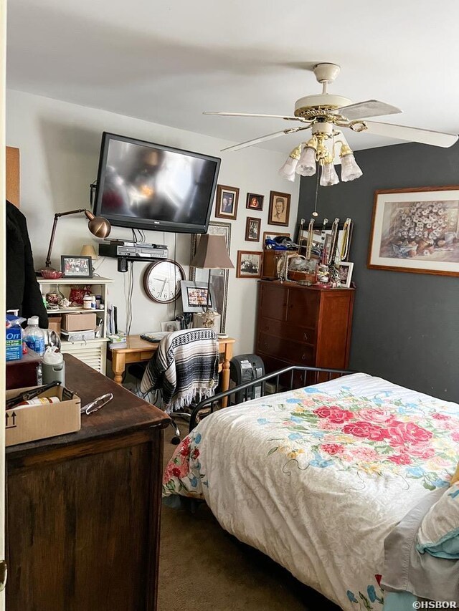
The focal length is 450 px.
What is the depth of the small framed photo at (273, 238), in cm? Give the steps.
Edges: (262, 238), (289, 238)
True span ≈ 27.7 cm
Apparent span = 289 - 262 = 27 px
Depth = focal length × true span / apparent span = 450 × 27.7 / 27 = 461.7 cm
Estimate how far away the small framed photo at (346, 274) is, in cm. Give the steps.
Edges: (346, 261), (344, 287)
True span ≈ 25.0 cm
Apparent span = √((346 - 344)² + (287 - 261)²) = 26 px
Depth = focal length × true span / apparent span = 450 × 25.0 / 26 = 432.7 cm
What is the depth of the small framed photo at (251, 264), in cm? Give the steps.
Edges: (249, 250), (249, 278)
True span ≈ 27.5 cm
Apparent span = 278 - 250 = 28 px
Depth = focal length × true span / apparent span = 450 × 27.5 / 28 = 442.0 cm
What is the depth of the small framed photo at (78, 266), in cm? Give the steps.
Edges: (61, 266), (92, 266)
True span ≈ 23.0 cm
Apparent span = 92 - 61 = 31 px
Depth = focal length × true span / apparent span = 450 × 23.0 / 31 = 333.9 cm
